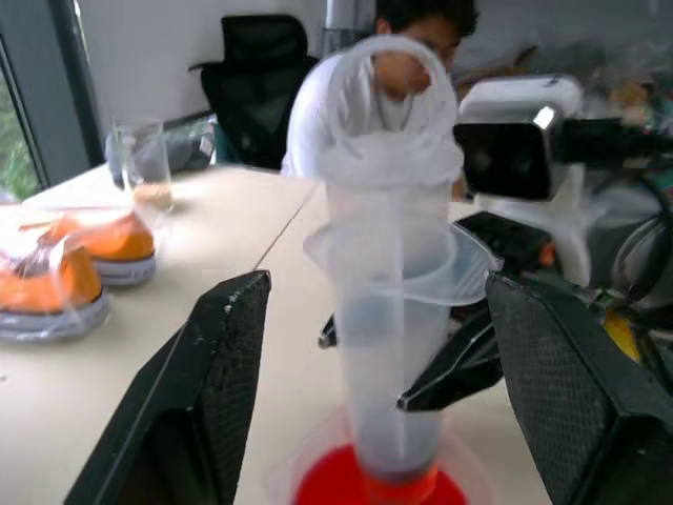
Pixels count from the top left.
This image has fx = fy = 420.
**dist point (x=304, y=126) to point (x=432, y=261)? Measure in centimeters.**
around 89.0 cm

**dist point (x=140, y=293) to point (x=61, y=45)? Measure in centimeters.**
around 75.4 cm

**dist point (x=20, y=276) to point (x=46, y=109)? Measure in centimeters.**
around 76.9 cm

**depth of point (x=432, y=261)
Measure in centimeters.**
around 12.1 cm

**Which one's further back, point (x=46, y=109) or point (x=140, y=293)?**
point (x=46, y=109)

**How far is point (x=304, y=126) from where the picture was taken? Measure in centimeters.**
around 95.3 cm

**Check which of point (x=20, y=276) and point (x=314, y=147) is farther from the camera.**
point (x=314, y=147)

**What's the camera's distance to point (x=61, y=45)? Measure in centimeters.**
around 86.8 cm

